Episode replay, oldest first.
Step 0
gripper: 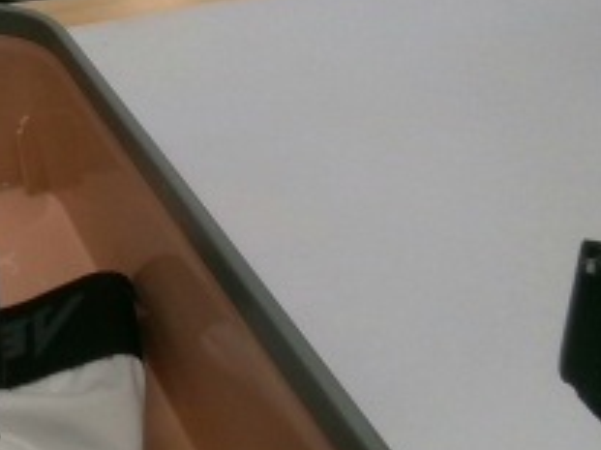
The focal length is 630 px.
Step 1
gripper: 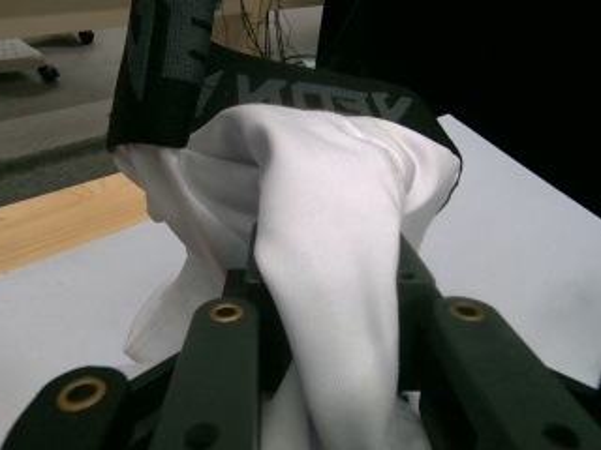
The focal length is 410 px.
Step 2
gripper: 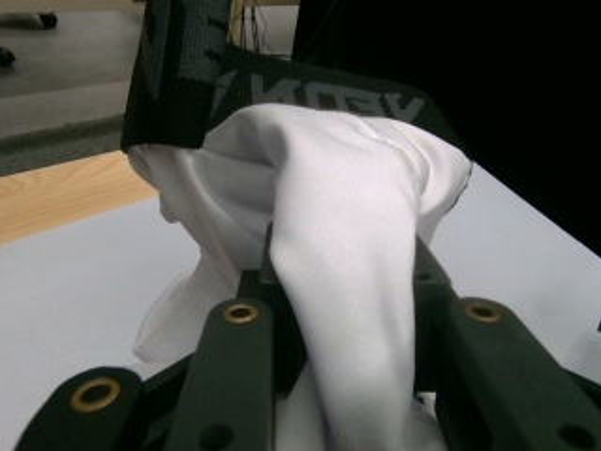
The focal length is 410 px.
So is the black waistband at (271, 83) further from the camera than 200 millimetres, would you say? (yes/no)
no
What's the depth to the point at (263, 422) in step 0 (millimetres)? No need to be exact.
160 millimetres
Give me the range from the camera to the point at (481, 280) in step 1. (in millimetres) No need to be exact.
412 millimetres
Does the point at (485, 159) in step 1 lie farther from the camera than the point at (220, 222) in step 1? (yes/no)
yes
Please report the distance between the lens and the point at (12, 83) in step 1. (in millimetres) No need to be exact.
1453 millimetres
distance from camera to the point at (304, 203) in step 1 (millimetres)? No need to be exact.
85 millimetres
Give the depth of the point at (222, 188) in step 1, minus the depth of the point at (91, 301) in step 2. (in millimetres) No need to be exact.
-174 millimetres
